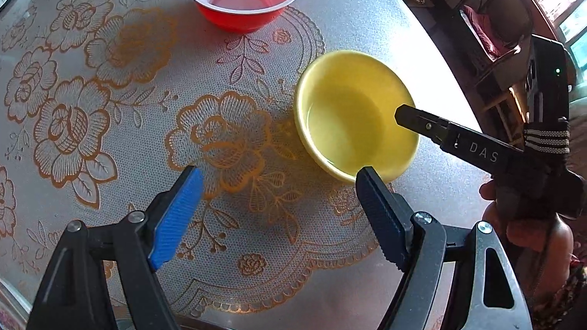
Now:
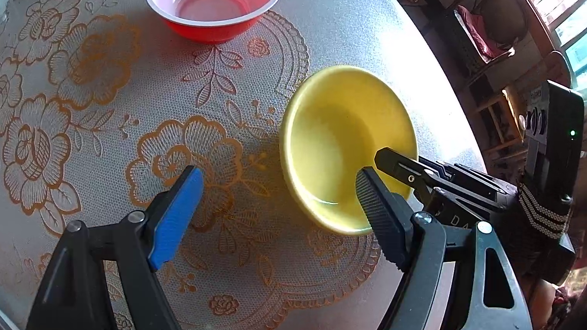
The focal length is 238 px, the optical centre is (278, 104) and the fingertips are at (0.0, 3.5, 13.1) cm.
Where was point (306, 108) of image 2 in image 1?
[318, 86]
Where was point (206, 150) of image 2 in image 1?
[240, 120]
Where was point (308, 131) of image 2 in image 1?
[322, 107]
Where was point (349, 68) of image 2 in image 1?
[354, 52]
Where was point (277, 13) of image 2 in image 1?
[296, 9]
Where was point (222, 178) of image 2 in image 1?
[254, 143]
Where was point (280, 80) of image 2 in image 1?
[301, 63]
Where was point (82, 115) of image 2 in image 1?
[122, 93]
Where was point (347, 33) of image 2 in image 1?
[356, 25]
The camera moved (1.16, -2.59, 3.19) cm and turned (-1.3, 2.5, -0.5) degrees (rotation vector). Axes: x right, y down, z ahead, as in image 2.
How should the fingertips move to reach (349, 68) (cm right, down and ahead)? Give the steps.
Same point in image 1: (354, 52)
Lens distortion: too large to triangulate
Estimated depth ≈ 17.1 cm
Right of the camera ≈ 5.3 cm
Down from the camera ≈ -2.6 cm
From the fingertips = (right, down, depth) - fingertips = (5.3, -2.6, 17.1) - (0.0, 3.5, 13.1) = (5.3, -6.1, 4.0) cm
If I closed now, would that point be between the fingertips? no
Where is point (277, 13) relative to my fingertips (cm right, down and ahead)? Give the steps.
Same point in image 1: (296, 9)
Lens distortion: too large to triangulate
Estimated depth ≈ 23.7 cm
Right of the camera ≈ -0.2 cm
Down from the camera ≈ -9.5 cm
From the fingertips = (right, down, depth) - fingertips = (-0.2, -9.5, 23.7) - (0.0, 3.5, 13.1) = (-0.2, -13.0, 10.6) cm
If I closed now, would that point be between the fingertips? no
